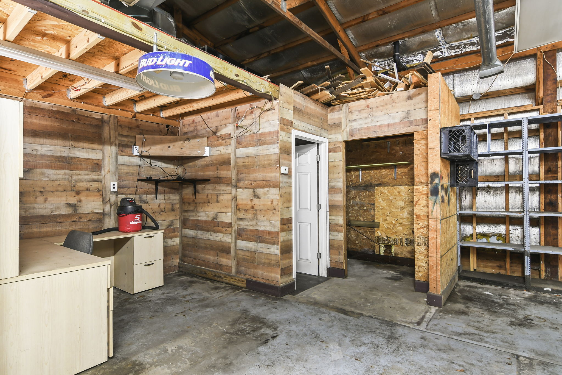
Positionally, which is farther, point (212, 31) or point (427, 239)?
point (212, 31)

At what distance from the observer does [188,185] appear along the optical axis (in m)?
4.63

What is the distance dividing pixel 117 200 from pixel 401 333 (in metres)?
3.95

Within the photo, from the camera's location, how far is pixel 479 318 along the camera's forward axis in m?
2.96

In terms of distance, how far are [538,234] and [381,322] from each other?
318 centimetres

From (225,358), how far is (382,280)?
285 centimetres

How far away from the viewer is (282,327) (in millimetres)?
2727

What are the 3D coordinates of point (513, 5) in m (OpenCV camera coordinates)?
(2.72, -2.12, 3.32)

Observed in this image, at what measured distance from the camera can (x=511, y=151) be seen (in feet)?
12.6

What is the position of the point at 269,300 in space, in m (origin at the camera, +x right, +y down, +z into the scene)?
(-0.14, 1.36, 3.39)

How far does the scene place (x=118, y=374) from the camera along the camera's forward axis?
2037mm

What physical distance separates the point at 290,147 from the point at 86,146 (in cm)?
275

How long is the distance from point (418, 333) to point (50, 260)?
3.17 meters

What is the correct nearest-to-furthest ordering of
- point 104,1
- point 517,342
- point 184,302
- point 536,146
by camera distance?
point 104,1 → point 517,342 → point 184,302 → point 536,146

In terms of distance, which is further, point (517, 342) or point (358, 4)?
point (358, 4)

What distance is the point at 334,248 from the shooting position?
4.39 metres

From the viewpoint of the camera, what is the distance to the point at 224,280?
4039 mm

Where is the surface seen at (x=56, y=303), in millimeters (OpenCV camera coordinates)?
(-1525, 788, 1929)

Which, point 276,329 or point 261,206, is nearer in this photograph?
point 276,329

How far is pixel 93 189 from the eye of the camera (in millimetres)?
3879

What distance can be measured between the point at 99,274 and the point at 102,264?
0.24 feet

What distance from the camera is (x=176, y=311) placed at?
3092 millimetres

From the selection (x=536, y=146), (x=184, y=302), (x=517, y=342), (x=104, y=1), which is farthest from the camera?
(x=536, y=146)
